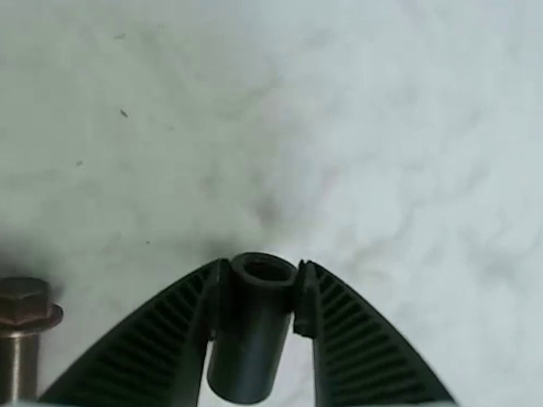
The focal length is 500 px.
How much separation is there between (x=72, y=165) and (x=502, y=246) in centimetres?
13.6

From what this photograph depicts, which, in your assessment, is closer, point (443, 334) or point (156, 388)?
point (156, 388)

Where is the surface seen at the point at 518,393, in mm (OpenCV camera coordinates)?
(82, 63, 166)

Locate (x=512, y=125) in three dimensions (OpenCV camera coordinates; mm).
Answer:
(76, -24, 156)

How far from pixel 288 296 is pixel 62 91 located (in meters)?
0.084

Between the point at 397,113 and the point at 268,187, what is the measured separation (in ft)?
0.147

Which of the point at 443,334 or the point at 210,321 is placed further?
the point at 443,334

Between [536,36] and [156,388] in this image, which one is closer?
[156,388]

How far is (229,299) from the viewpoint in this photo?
12.6cm

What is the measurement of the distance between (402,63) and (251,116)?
0.157 feet

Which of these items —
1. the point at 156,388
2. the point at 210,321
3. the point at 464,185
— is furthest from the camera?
the point at 464,185

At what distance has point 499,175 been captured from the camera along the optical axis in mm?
159

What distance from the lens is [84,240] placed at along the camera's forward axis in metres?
0.145

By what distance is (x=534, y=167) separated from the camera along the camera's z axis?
0.161 m

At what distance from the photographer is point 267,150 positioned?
0.147 m

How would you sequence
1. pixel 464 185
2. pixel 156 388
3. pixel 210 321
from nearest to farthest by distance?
pixel 156 388, pixel 210 321, pixel 464 185

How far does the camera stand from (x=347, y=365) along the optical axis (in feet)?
0.306

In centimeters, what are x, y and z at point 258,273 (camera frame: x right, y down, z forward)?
(-0.3, 1.8, 13.1)

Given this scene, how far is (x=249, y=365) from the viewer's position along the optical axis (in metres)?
0.128

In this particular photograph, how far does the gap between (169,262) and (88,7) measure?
0.075m

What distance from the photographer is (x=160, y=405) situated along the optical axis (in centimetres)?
8.5

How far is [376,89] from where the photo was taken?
147 millimetres
